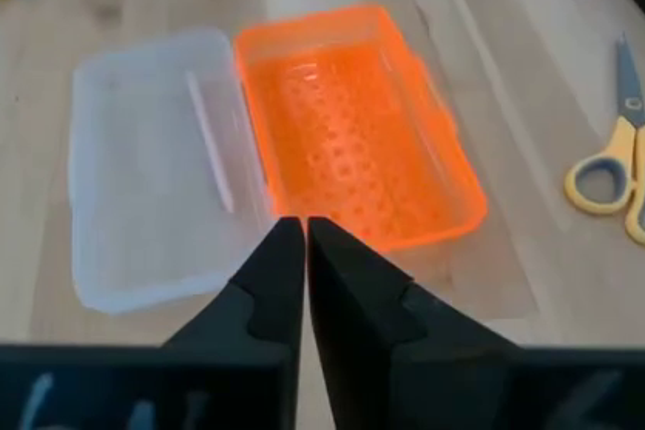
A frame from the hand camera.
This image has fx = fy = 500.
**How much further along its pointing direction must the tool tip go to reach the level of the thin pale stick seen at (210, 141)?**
0.285 m more.

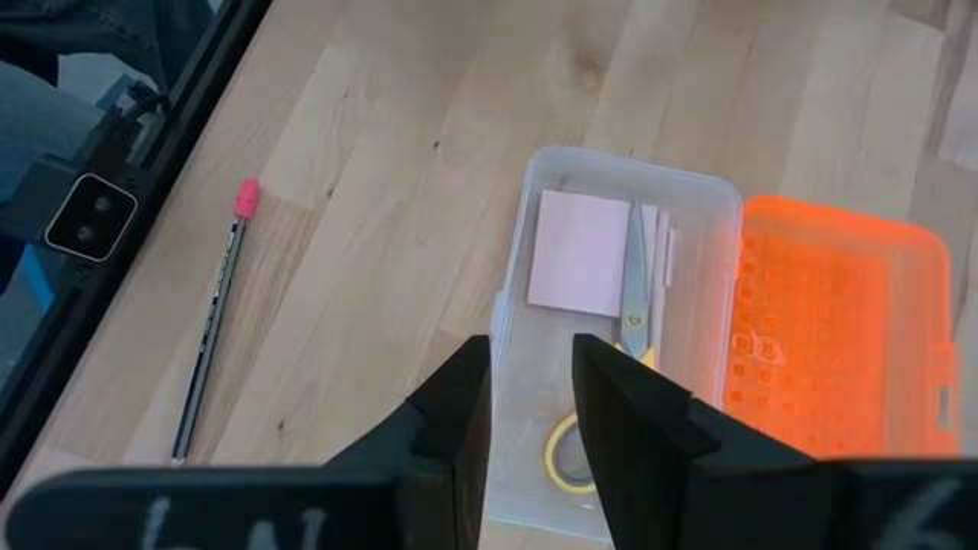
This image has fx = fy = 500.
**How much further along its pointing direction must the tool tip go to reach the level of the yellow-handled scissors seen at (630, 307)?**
0.195 m more.

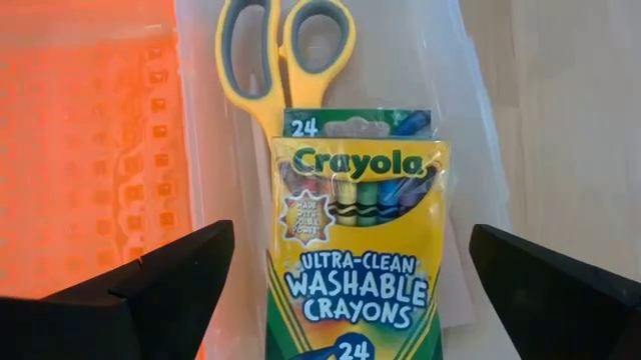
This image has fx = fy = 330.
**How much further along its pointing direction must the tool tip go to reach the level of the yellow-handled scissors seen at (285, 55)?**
0.087 m more.

